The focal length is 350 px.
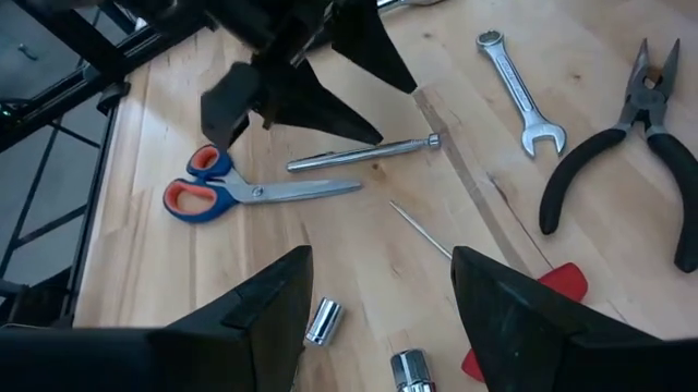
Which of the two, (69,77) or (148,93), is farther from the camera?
(69,77)

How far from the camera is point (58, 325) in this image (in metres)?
0.317

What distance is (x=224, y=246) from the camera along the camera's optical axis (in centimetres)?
29.3

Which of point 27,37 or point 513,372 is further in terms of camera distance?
point 27,37

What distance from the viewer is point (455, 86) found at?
281mm

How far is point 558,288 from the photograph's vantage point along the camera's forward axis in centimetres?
17.5

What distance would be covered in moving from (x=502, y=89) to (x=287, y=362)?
0.827 ft

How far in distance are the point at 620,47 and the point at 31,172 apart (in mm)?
3228

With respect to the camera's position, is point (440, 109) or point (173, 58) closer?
point (440, 109)

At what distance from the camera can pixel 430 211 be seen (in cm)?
23.6

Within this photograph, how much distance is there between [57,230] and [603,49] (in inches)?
98.47

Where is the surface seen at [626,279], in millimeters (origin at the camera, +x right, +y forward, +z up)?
(140, 177, -41)

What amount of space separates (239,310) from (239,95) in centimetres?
15.2

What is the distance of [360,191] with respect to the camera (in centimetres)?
26.7

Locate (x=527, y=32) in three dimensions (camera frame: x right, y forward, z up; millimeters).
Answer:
(141, 279, 132)

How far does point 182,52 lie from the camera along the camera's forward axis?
0.508 metres

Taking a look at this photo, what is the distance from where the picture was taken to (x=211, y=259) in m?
0.292
